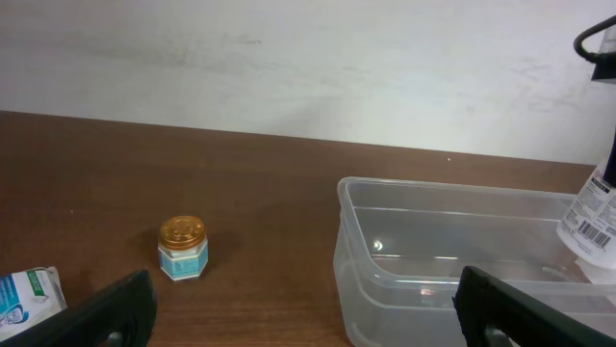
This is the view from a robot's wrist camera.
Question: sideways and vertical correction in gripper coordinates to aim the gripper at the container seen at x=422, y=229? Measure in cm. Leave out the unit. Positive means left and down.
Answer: [-12.7, 13.8]

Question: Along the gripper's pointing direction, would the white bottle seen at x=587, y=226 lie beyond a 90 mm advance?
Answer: Yes

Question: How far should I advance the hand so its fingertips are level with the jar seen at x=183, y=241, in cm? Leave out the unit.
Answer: 15.0

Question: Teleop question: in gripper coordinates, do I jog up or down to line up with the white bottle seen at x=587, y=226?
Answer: down

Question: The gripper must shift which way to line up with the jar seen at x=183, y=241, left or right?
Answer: left

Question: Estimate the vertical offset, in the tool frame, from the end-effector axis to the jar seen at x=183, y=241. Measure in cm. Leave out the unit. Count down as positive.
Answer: 10.2

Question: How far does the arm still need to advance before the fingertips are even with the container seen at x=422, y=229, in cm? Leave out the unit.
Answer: 21.7

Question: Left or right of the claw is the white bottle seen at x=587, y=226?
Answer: right

